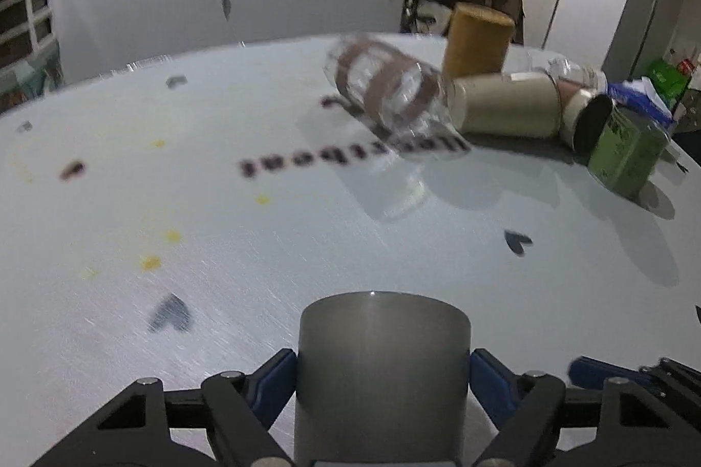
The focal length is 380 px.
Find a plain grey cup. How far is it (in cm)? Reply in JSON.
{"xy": [382, 370], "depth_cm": 11.8}
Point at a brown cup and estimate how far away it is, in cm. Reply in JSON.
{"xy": [585, 119], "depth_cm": 35.1}
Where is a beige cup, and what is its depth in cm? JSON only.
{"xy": [508, 106], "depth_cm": 34.3}
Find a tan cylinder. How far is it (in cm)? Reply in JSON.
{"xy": [480, 42], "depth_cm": 34.8}
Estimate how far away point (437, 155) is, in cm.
34.5
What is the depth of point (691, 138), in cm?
124.5
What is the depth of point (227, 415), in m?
0.078
